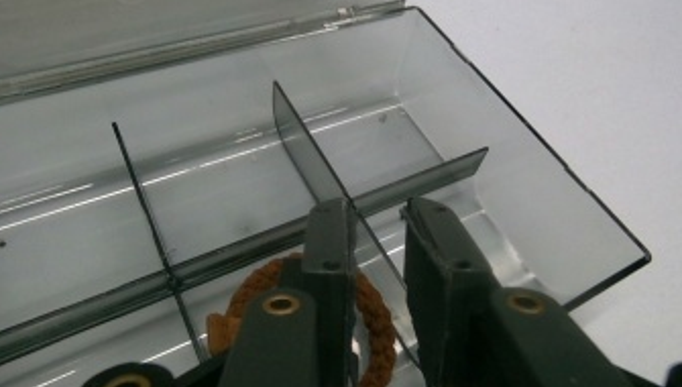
<question>Looking at this photo, what's the depth of the box @ column 534, row 182?</question>
<answer>15.1 centimeters</answer>
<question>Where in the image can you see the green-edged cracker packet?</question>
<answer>not in frame</answer>
